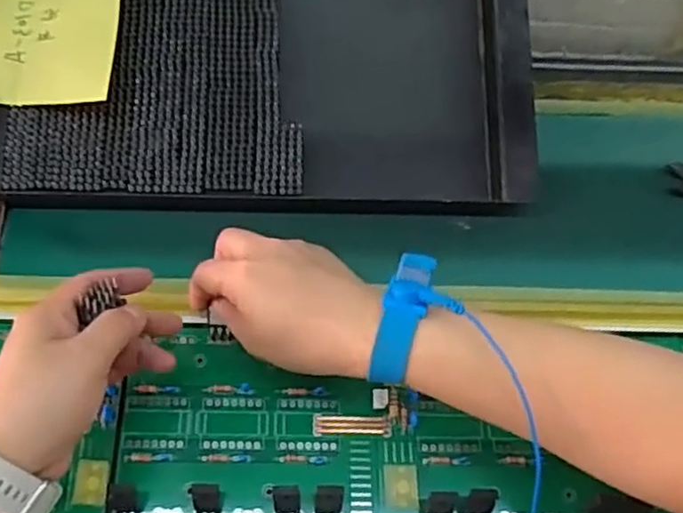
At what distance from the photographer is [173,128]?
0.445 m

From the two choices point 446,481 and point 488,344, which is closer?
point 488,344

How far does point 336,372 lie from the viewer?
1.137ft

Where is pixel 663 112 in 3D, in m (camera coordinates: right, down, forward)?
(0.243, -0.108, 0.522)

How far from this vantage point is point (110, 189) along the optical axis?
0.431 m

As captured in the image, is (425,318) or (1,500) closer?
(1,500)

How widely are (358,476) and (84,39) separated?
33.0cm

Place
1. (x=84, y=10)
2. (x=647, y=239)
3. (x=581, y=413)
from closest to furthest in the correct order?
(x=581, y=413)
(x=84, y=10)
(x=647, y=239)

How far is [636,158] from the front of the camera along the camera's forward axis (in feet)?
1.775

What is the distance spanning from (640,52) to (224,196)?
0.433 metres

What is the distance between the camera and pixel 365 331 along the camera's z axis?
1.124ft

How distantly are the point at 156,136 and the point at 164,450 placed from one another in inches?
8.02

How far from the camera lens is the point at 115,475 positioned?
1.255 feet

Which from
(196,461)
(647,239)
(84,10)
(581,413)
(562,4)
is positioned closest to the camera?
(581,413)

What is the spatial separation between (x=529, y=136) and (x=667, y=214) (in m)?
0.128

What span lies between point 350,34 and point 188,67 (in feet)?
0.393

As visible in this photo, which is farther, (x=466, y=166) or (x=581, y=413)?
(x=466, y=166)

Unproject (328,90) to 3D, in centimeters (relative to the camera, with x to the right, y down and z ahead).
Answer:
(-1.0, -11.7, 47.7)

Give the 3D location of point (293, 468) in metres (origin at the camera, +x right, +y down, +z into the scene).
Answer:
(-0.029, 0.127, 0.396)

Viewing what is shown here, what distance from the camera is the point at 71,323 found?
1.088 ft

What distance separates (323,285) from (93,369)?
12.3cm

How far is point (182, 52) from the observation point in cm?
46.0

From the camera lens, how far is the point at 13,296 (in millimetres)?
411
